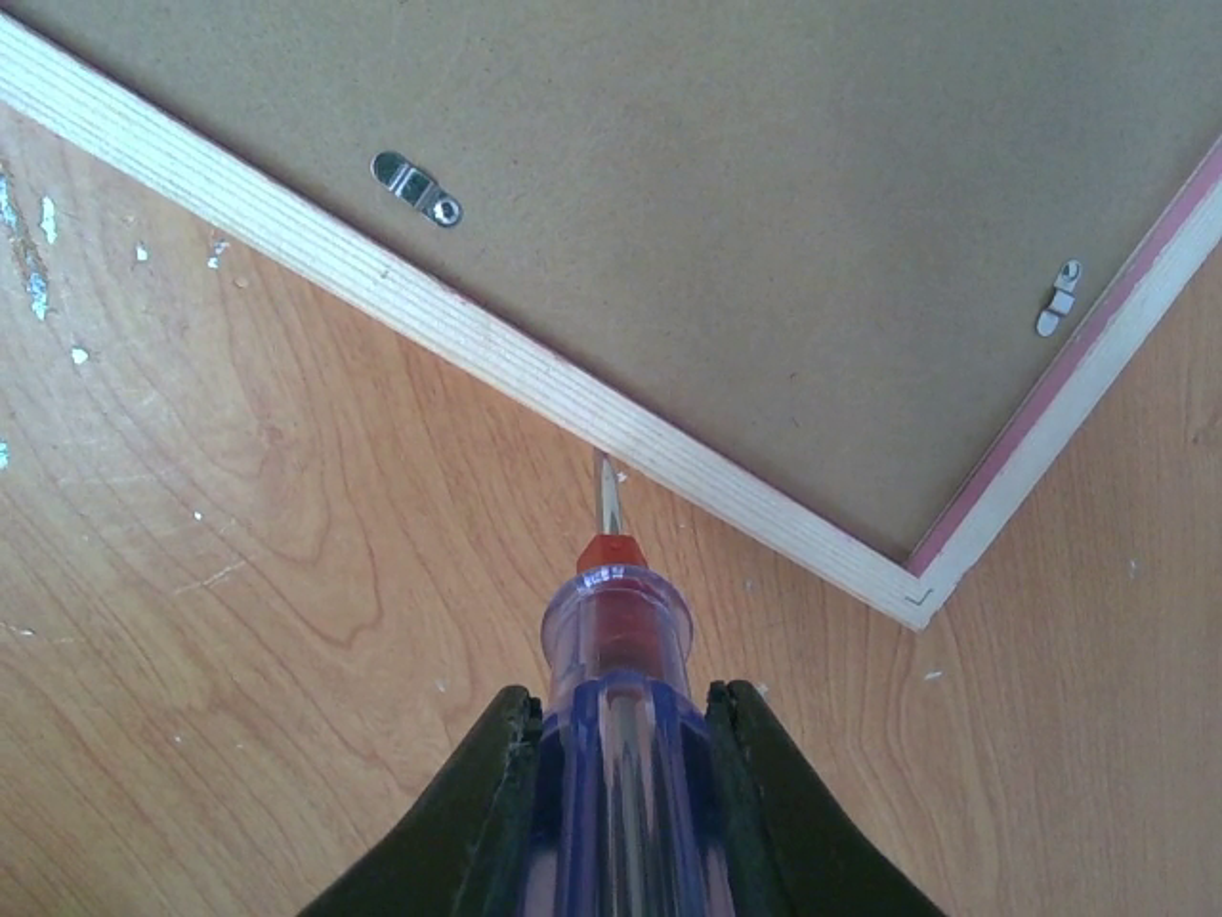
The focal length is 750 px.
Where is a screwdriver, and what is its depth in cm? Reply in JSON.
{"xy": [625, 822], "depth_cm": 6.8}
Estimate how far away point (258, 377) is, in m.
0.190
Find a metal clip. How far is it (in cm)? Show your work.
Location: (409, 182)
Edges: (374, 158), (459, 219)
Size in the image = √((459 - 374)² + (219 - 158)²) = 105 px
Physical size ≈ 2.4 cm
Distance from the camera = focal length × physical size / size in the image = 750 × 2.4 / 105 = 17.1 cm
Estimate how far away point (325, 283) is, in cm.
18.7
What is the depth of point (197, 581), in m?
0.204
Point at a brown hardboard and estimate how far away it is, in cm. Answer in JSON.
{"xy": [791, 220], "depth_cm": 20.8}
